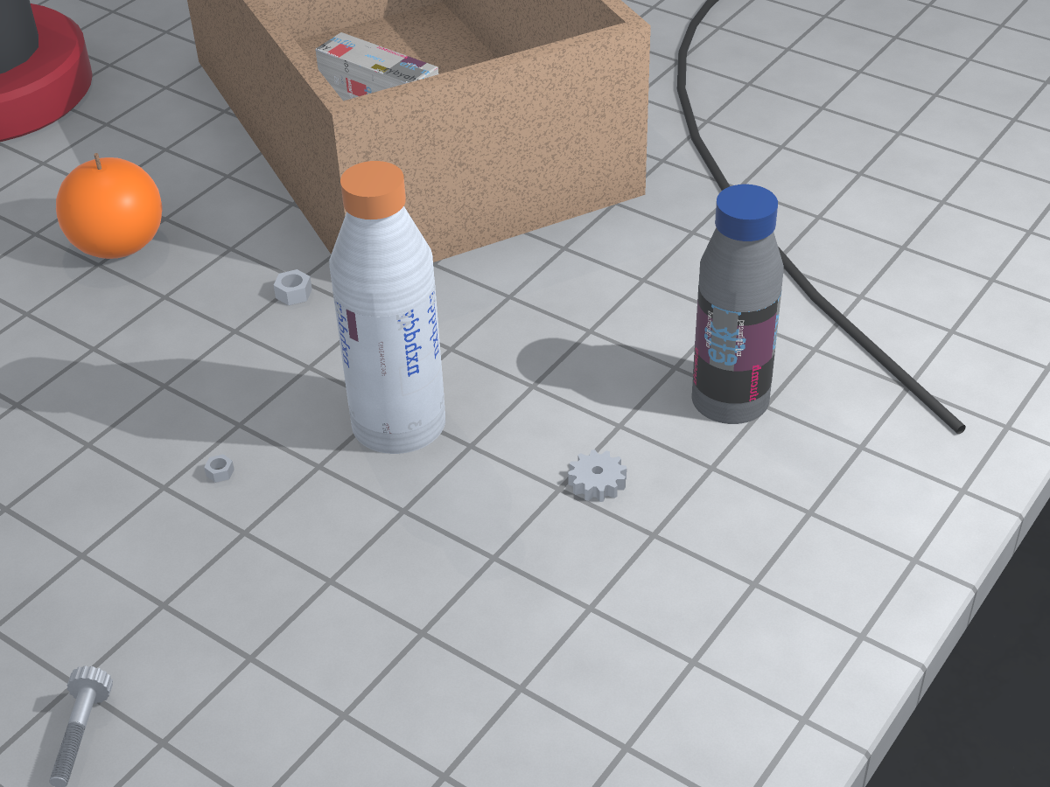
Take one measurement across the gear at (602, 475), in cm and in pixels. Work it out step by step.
Real span ≈ 3.0 cm
Opposite edges: (568, 473), (625, 477)
Span in the image = sqrt((625 - 568)^2 + (477 - 473)^2) = 57 px
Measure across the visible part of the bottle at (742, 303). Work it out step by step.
Real span ≈ 4.1 cm
Opposite edges: (697, 300), (778, 307)
Span in the image = sqrt((778 - 697)^2 + (307 - 300)^2) = 81 px
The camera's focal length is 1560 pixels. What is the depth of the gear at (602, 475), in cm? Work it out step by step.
Depth = focal length * real span / span in the image = 1560 * 3.0 / 57 = 82.1 cm
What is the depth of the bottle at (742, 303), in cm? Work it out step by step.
Depth = focal length * real span / span in the image = 1560 * 4.1 / 81 = 79.0 cm
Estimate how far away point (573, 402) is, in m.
0.85
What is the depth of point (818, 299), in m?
0.91
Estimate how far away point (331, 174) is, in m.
0.90
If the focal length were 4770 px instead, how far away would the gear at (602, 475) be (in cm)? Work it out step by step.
Depth = focal length * real span / span in the image = 4770 * 3.0 / 57 = 251.1 cm
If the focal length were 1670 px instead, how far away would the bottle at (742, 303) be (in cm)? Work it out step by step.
Depth = focal length * real span / span in the image = 1670 * 4.1 / 81 = 84.5 cm
